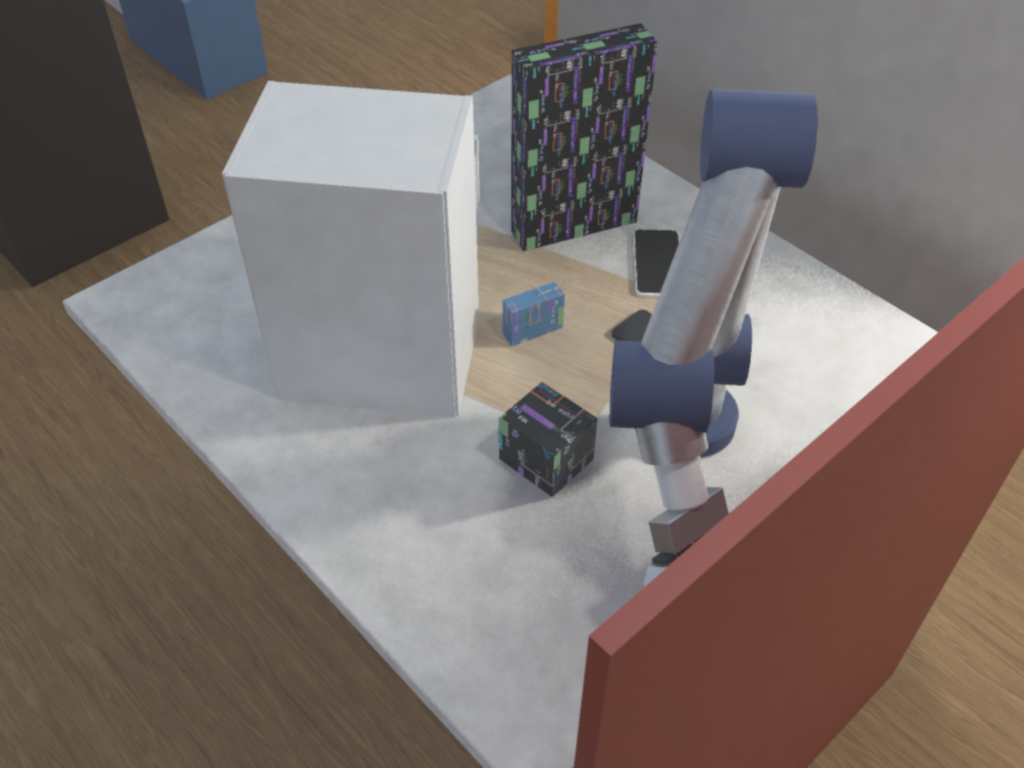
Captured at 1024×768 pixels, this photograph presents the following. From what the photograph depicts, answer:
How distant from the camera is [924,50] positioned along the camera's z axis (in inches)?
56.59

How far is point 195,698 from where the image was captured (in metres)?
1.985

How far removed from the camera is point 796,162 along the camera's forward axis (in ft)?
3.189

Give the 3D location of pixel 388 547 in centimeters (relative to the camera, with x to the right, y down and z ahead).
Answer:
(-14.6, 19.3, 126.0)

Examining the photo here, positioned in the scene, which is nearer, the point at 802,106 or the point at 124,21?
the point at 802,106

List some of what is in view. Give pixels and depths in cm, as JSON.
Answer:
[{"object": "box", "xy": [579, 133], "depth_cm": 148.7}]

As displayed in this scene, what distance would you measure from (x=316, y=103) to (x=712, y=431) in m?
0.619

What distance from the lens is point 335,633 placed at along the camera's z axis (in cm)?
207.5

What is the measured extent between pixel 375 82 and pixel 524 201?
1.990 m

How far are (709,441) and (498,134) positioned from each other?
74.2 centimetres

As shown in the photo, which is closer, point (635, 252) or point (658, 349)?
point (658, 349)

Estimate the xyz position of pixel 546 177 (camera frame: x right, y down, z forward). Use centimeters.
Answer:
(4.9, -29.4, 152.2)

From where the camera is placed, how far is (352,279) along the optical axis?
1230mm

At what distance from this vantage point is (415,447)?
136.0cm

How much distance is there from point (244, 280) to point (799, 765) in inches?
47.37

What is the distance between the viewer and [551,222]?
5.211ft

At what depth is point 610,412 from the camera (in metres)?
1.059

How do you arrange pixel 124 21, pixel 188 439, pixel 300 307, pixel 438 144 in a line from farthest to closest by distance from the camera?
1. pixel 124 21
2. pixel 188 439
3. pixel 300 307
4. pixel 438 144
